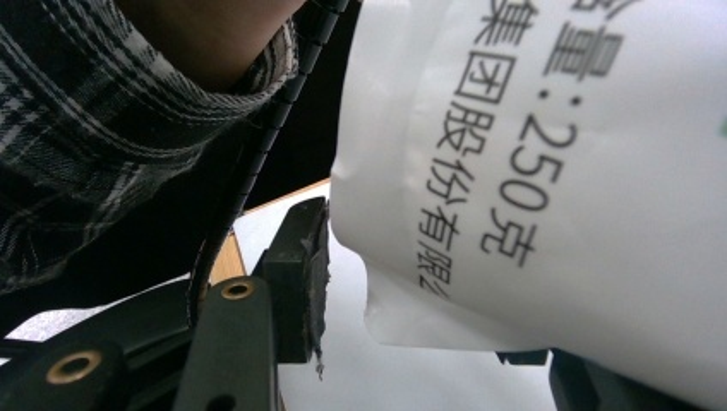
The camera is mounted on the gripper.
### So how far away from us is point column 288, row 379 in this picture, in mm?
That's 224 mm.

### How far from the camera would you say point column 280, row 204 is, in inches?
About 16.6 in.

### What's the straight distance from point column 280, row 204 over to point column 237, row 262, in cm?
About 9.1 cm.

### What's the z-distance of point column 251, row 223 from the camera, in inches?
15.8 in from the camera.

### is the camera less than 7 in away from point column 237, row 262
No

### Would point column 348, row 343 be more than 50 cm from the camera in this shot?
No

